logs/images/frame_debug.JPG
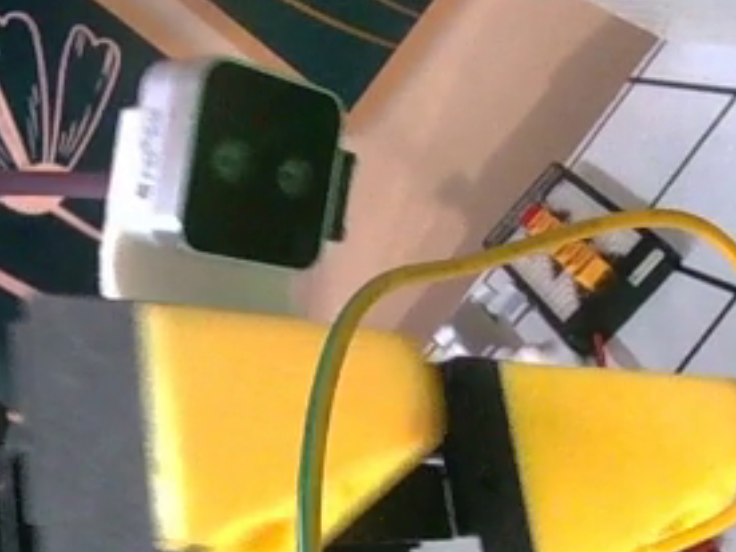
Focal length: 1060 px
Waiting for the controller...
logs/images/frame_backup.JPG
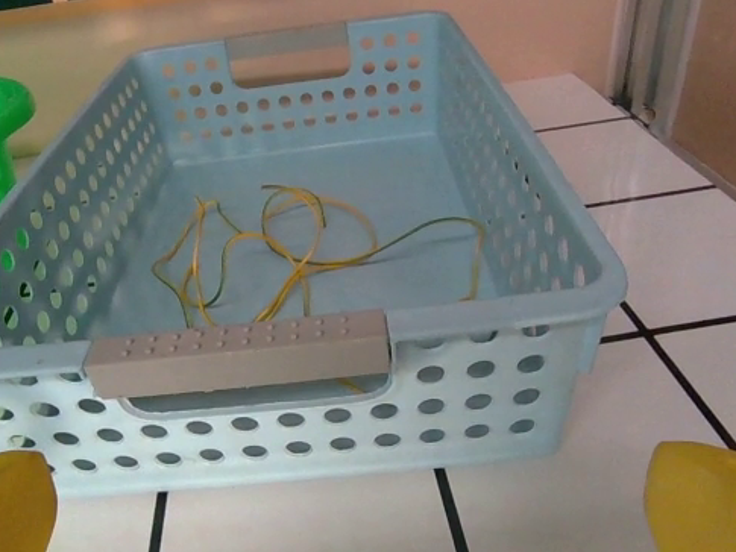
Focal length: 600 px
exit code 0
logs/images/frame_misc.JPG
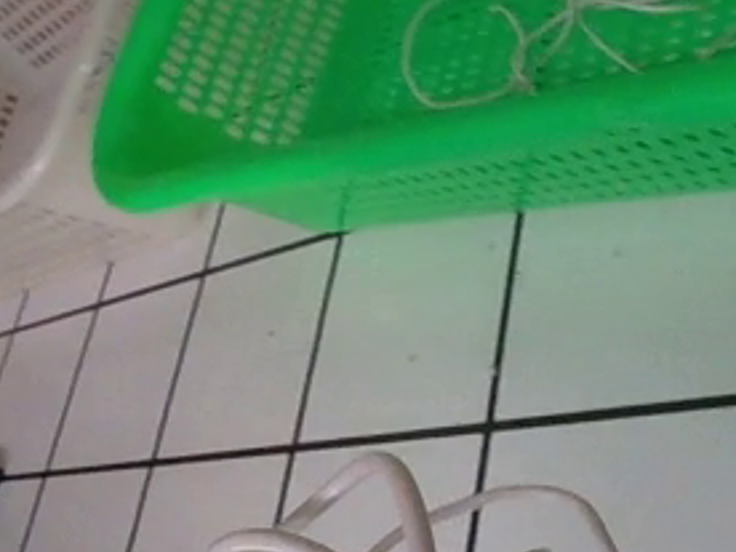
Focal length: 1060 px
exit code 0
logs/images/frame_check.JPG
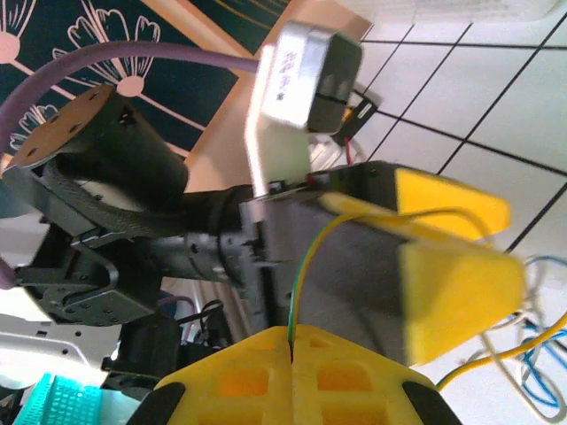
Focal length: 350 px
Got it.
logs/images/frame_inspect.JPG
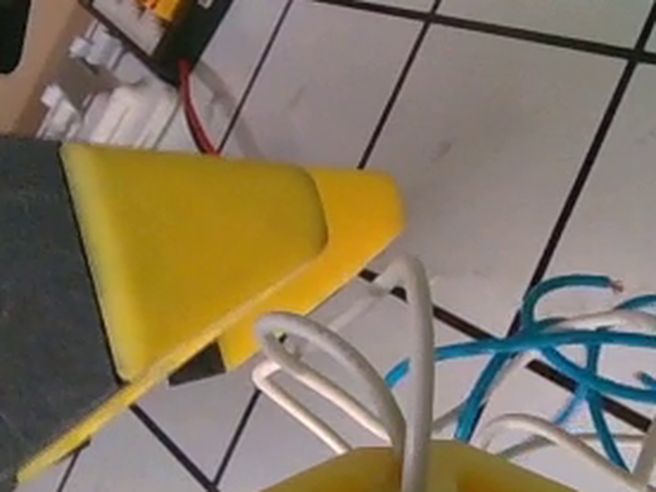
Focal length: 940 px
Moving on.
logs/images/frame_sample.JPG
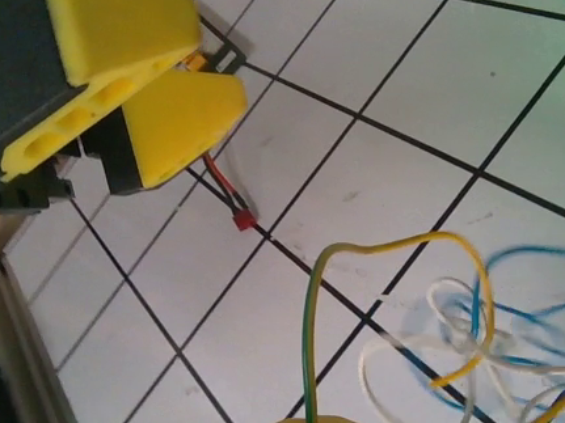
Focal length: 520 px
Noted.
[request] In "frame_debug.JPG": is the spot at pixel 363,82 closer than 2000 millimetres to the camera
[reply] yes
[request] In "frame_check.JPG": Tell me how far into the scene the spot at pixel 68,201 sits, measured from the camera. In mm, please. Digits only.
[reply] 161
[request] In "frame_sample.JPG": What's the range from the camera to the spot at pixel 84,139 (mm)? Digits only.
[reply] 241
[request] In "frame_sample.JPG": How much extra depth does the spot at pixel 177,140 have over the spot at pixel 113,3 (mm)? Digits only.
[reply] 115
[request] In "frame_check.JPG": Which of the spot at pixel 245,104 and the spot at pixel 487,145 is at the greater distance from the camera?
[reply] spot at pixel 245,104
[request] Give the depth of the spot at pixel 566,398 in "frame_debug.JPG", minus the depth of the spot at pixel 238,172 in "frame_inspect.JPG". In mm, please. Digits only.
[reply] 84
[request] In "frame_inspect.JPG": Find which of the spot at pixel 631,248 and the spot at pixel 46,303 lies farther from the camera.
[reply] spot at pixel 631,248
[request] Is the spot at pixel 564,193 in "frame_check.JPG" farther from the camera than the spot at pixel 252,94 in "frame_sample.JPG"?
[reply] no
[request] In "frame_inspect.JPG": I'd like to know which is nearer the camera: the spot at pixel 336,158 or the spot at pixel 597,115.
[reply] spot at pixel 597,115
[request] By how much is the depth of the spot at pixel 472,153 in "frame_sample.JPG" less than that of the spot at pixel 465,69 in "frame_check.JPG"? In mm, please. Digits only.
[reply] 79
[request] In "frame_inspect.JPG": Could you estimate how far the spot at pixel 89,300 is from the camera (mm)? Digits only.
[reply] 134
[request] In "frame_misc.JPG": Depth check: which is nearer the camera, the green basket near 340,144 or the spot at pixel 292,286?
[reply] green basket near 340,144
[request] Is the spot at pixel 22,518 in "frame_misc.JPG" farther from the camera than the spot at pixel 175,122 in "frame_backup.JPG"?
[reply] yes
